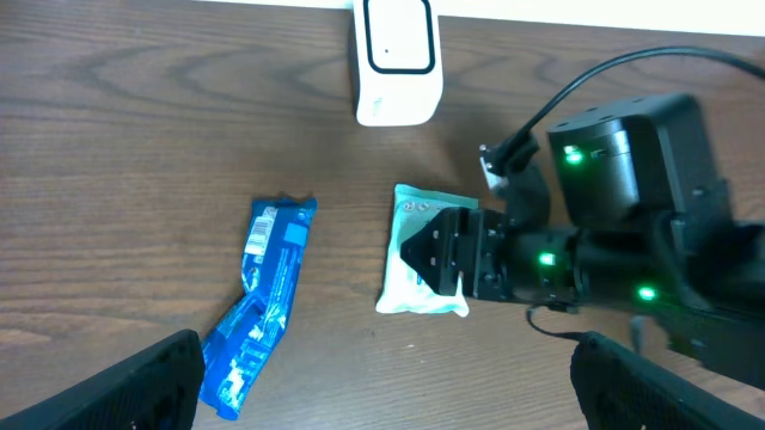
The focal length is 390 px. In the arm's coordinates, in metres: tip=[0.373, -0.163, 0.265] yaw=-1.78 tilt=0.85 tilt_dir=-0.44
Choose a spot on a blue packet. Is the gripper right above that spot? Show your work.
Blue packet: pixel (240, 344)
Where the gripper would land: (304, 360)
Gap right in the image ≈ -0.053 m
Gap up in the image ≈ 0.011 m
Image right, in the arm's axes = (cos(yaw), sin(yaw)) = (cos(-1.78), sin(-1.78)) = (-0.208, -0.978)
Image up, in the arm's axes = (-sin(yaw), cos(yaw)) = (0.978, -0.208)
Move = gap right · image right + gap up · image up = -0.053 · (-0.208, -0.978) + 0.011 · (0.978, -0.208) = (0.022, 0.050) m
Goal = tip + move = (0.373, -0.163) + (0.022, 0.050) = (0.395, -0.113) m
Distance to move = √(0.022² + 0.050²) = 0.055 m
Lined up (within 0.02 m)? 0.055 ≥ 0.02, so no
